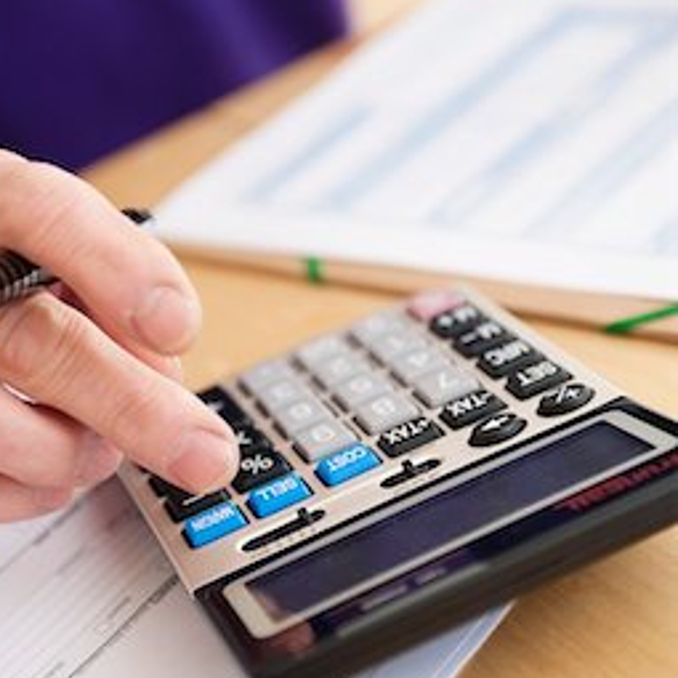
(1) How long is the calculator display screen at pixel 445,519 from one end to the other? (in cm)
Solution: 10.0 cm
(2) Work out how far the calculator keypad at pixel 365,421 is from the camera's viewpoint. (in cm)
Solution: 58.5 cm
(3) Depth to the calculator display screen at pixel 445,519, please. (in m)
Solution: 0.531 m
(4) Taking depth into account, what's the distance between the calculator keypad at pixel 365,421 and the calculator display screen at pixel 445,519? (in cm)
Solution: 6.1 cm
